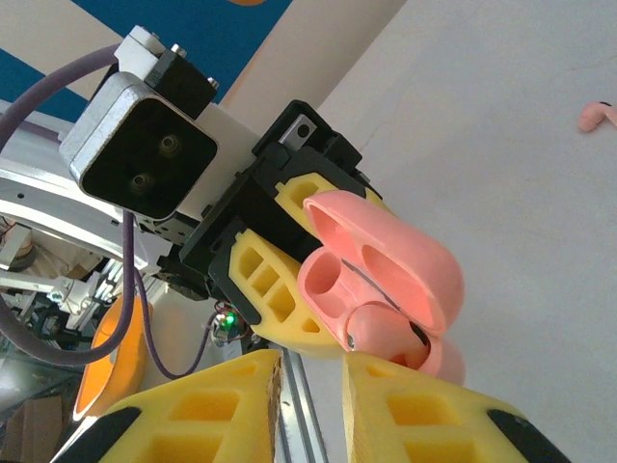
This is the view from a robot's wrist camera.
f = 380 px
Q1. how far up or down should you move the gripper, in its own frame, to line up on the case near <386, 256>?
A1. up: 2.4 cm

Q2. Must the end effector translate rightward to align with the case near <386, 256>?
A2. yes

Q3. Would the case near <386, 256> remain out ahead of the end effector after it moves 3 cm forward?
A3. no

